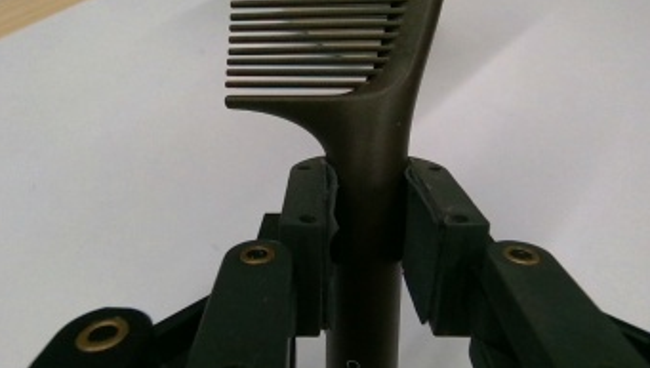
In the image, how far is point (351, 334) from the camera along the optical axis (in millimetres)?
98

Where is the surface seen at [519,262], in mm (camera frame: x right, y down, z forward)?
(33, 13, 69)

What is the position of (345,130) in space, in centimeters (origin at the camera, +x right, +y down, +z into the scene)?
(0.5, -1.2, 9.5)

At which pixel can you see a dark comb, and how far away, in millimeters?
(366, 145), 95 millimeters

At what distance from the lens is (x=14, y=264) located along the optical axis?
0.612 ft

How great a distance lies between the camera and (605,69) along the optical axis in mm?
240

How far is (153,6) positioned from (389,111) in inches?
10.43

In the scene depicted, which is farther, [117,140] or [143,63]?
[143,63]

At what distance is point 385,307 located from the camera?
0.10 metres

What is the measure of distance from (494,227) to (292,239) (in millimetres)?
137

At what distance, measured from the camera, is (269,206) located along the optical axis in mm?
198

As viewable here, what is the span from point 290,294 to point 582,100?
9.07 inches

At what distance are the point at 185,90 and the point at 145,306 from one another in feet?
0.42

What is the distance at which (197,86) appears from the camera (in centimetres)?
24.6

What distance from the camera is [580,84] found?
0.23 m

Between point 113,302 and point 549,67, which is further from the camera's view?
point 549,67

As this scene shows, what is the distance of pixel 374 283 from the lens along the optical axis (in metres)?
0.10

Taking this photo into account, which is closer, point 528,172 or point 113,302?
point 113,302
